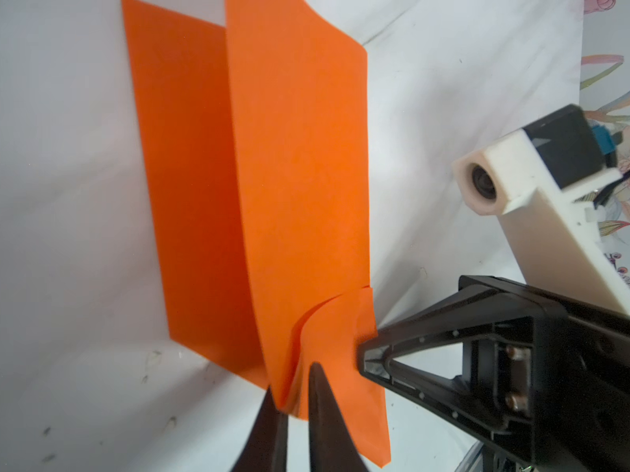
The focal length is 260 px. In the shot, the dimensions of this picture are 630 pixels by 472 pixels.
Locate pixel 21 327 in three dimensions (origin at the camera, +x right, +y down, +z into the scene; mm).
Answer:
(-76, 22, 64)

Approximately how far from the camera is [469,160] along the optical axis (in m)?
0.136

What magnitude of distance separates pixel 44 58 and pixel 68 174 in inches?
1.07

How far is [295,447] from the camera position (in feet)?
0.412

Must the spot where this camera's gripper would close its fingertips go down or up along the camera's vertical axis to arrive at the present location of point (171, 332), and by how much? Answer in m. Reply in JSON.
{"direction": "up", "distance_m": 0.018}

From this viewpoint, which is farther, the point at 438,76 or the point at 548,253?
the point at 438,76

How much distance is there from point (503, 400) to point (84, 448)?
0.532 ft

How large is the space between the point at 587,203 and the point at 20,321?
0.218 metres

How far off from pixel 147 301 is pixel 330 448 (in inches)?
2.59

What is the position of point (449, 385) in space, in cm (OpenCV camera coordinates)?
(7.1, 7.4, 14.7)

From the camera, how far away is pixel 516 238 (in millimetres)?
148

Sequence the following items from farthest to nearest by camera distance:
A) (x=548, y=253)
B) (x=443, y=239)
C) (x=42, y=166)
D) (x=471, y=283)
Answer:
(x=443, y=239) → (x=471, y=283) → (x=548, y=253) → (x=42, y=166)

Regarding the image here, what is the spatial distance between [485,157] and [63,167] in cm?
15.5

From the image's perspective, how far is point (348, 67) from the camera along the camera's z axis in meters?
0.122

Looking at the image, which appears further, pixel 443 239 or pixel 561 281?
pixel 443 239

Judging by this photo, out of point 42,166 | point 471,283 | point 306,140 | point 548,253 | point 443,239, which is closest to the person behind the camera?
point 42,166

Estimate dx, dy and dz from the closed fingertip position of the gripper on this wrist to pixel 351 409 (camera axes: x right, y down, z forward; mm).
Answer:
(25, 34, 43)

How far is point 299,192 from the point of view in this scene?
0.101 metres

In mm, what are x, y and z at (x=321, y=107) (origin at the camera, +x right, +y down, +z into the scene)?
(2, -49, 107)

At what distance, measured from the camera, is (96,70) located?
2.67 inches

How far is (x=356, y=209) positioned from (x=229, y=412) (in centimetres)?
9.9

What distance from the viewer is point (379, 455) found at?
0.521 ft

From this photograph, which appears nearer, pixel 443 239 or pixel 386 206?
pixel 386 206

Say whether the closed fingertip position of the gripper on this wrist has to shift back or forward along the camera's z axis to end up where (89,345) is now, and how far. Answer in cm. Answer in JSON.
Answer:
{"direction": "back", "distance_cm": 2.2}

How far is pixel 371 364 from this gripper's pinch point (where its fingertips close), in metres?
0.058

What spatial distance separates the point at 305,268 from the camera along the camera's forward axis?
0.109m

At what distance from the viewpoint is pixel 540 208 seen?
0.125 metres
